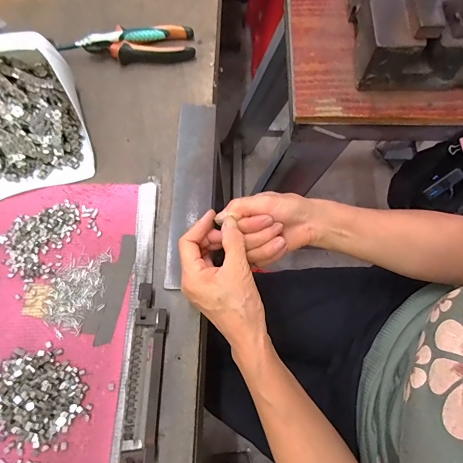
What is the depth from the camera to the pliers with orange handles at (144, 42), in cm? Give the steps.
Opposite edges: (80, 41), (193, 39)
Real size across the line of sight ~ 16.3 cm
Apparent size = sqrt((193 - 80)**2 + (41 - 39)**2) = 113 px
Focal length ~ 330 px
Depth = focal length * real size / apparent size = 330 * 16.3 / 113 = 47.6 cm
